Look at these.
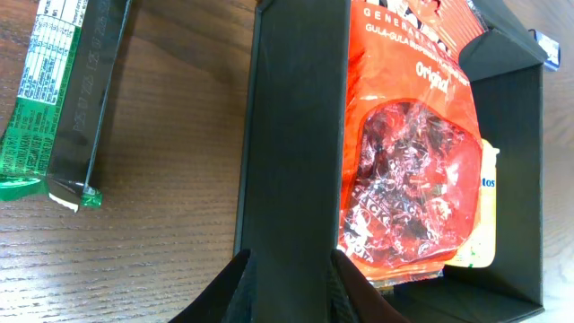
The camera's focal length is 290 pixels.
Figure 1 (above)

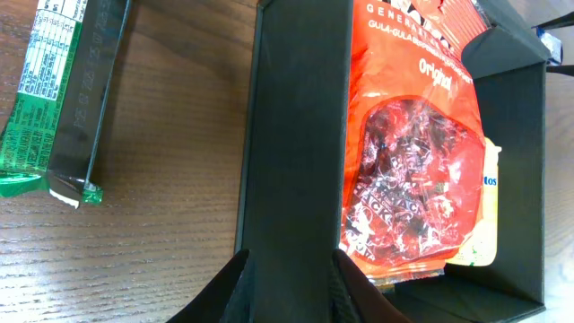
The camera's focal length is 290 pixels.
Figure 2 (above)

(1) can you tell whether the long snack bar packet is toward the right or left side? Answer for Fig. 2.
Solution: Left.
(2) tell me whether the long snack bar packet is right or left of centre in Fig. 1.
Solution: Left.
